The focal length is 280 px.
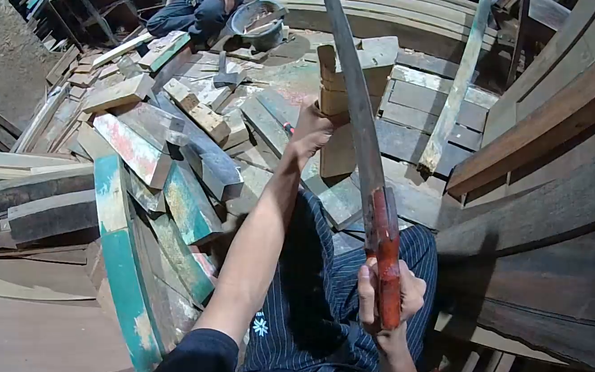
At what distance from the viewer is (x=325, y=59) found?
308 millimetres

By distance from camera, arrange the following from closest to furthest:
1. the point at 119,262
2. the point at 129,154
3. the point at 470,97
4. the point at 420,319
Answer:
1. the point at 420,319
2. the point at 119,262
3. the point at 129,154
4. the point at 470,97

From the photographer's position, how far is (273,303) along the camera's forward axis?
16.72 inches

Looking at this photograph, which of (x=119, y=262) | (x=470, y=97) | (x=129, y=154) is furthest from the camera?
(x=470, y=97)

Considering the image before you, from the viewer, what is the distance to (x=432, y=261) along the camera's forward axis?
21.37 inches

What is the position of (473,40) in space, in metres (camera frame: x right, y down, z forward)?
(0.658, -0.520, 0.750)

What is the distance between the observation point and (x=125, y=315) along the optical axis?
0.590m

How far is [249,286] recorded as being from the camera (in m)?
0.341

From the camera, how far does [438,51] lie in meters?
0.969

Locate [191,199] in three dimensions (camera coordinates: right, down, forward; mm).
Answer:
(-271, 35, 669)

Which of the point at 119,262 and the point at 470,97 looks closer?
the point at 119,262

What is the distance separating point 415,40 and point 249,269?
1.132 meters

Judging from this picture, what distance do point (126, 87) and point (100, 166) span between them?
331 mm

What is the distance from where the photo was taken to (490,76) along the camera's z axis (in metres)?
0.886

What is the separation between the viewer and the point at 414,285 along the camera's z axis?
0.253 meters

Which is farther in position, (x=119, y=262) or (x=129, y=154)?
(x=129, y=154)

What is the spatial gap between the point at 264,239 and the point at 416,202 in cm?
55.4

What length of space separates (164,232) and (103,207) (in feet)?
0.718

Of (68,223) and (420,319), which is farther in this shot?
(68,223)

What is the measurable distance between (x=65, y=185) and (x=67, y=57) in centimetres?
170.6

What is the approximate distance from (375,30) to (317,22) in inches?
11.00

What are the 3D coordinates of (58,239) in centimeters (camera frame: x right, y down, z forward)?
(-89.6, 20.5, 73.6)

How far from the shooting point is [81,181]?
78.5 cm
